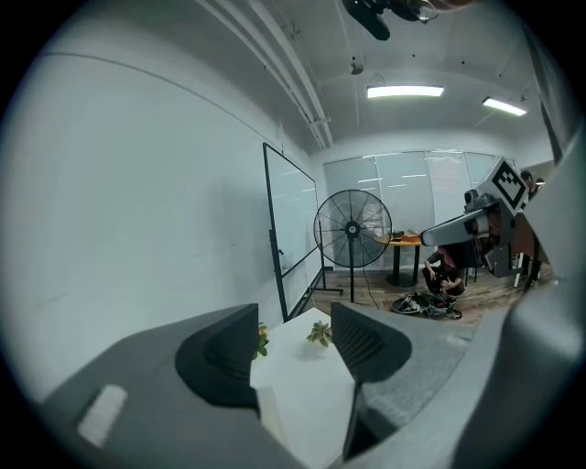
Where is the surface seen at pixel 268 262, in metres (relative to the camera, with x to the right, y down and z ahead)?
(-0.233, 0.231, 1.242)

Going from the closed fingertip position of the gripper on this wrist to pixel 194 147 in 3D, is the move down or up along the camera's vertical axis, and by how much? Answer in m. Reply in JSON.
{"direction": "up", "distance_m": 0.583}

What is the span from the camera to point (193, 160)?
637mm

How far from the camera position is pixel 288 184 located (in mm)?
1062

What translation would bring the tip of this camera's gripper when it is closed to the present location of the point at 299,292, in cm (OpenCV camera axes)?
(7.0, 70.6, 170.9)

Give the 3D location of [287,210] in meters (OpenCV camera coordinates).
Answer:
(-0.052, -0.198, 0.999)

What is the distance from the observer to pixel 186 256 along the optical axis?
0.599 metres

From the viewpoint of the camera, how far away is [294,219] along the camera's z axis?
1111 mm

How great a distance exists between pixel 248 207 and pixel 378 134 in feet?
9.648

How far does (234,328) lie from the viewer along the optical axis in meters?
0.066

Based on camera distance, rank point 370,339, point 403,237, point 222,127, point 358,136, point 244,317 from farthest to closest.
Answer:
point 358,136 > point 403,237 > point 222,127 > point 244,317 > point 370,339

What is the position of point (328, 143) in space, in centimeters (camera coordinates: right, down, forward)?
(70.0, -193.7, 249.0)

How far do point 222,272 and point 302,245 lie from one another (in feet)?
2.297

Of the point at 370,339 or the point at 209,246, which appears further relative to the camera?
the point at 209,246

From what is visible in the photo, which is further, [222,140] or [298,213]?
[298,213]

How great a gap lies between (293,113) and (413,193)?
2.754m

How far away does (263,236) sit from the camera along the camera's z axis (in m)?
1.203

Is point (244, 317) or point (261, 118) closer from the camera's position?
point (244, 317)

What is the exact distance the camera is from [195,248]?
652 millimetres

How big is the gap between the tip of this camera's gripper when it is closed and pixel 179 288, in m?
0.743

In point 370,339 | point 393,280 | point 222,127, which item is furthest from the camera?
point 393,280

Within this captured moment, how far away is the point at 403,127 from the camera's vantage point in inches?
74.63

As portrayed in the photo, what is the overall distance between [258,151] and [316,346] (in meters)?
1.516

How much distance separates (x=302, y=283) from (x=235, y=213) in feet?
4.564

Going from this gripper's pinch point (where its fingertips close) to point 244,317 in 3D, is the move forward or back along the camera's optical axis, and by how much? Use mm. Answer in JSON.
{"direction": "back", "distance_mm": 32}

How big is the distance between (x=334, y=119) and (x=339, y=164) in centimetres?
108.4

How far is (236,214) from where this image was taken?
94.2 centimetres
